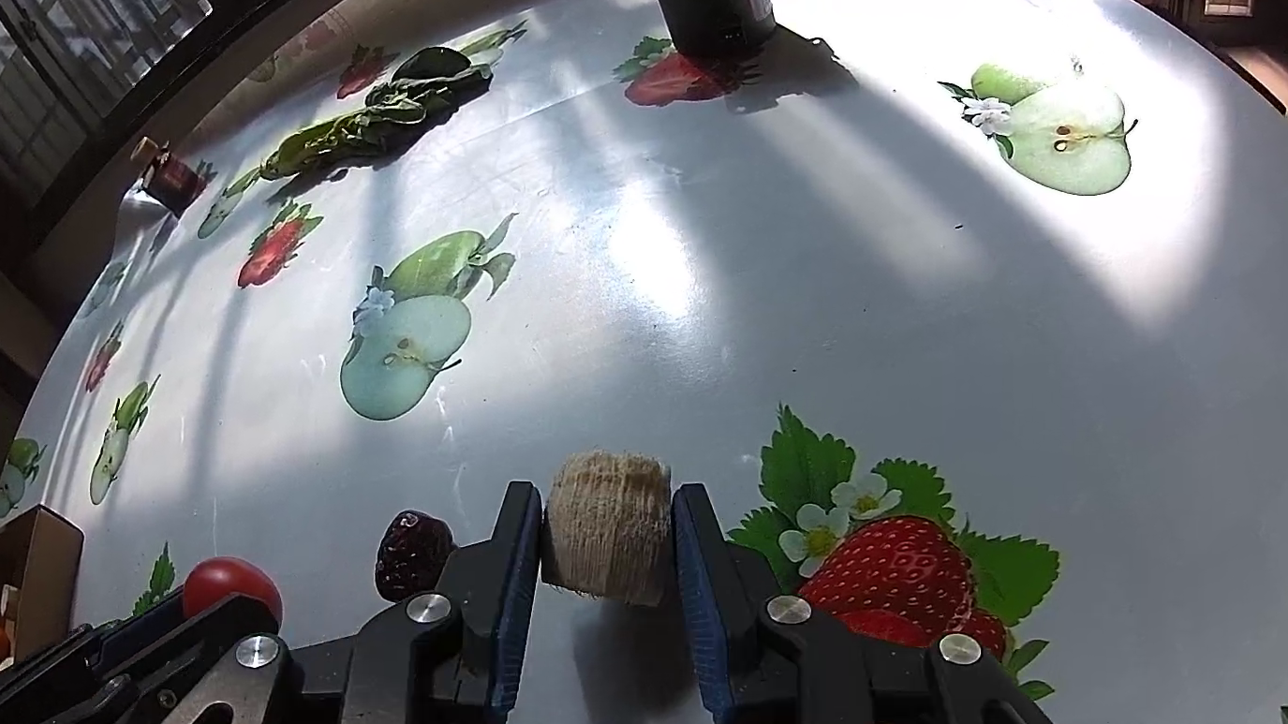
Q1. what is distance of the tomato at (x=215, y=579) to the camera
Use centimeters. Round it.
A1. 13 centimeters

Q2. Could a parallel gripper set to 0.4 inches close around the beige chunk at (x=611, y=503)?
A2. no

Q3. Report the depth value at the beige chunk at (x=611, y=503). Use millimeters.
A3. 109 millimeters

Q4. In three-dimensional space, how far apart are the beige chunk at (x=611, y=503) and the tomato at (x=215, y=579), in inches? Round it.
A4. 5 inches

